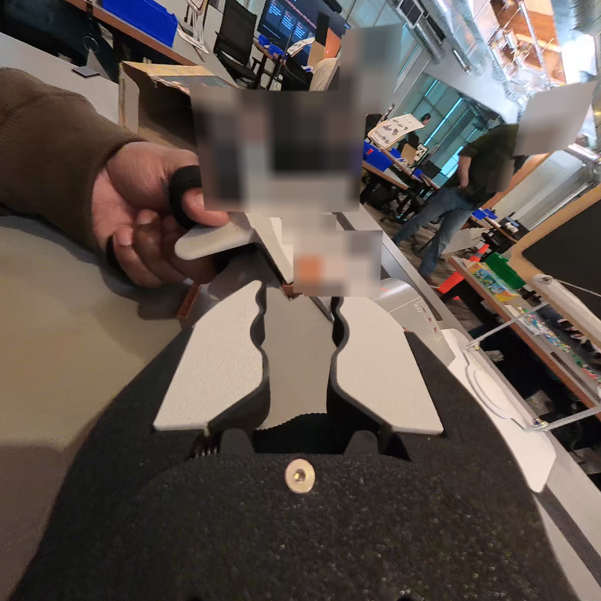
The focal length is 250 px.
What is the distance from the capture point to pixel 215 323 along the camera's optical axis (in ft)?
0.31

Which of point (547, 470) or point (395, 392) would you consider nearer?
point (395, 392)

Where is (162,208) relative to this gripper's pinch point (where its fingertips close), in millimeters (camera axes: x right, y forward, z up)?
(-96, 32, 56)

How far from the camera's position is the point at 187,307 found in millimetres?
224

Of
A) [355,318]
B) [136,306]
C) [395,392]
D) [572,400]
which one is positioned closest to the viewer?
[395,392]

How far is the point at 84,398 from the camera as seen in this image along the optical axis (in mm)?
150

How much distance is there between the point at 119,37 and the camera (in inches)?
45.64

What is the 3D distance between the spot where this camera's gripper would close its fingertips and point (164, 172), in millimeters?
118

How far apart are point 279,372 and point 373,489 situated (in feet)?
0.62

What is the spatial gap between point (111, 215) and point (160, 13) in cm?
161.4

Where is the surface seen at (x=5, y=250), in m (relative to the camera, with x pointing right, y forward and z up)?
(-0.212, 0.181, 0.036)

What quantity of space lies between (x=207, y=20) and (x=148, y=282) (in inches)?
198.73

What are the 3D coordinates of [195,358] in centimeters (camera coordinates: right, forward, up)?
(-3.3, 8.0, -1.8)

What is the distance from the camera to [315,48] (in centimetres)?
289.3

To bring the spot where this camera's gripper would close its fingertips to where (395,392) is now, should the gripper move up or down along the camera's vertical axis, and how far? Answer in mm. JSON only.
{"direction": "down", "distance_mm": 35}

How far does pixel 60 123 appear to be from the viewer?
0.17 metres

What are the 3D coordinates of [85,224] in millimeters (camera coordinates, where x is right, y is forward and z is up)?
(-153, 179, 54)

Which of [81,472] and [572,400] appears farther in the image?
[572,400]

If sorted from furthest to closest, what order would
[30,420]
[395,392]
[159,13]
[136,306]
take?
[159,13] → [136,306] → [30,420] → [395,392]

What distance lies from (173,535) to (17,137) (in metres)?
0.25

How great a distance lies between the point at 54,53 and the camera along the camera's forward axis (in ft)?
3.88

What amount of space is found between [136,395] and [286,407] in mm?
161

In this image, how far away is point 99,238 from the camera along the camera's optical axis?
18.5 cm

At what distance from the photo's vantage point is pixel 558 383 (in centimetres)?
126.4

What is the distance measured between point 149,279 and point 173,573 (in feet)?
0.60

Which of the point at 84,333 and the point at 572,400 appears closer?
the point at 84,333

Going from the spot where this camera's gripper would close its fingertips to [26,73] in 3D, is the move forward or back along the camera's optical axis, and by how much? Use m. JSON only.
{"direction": "forward", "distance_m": 0.030}
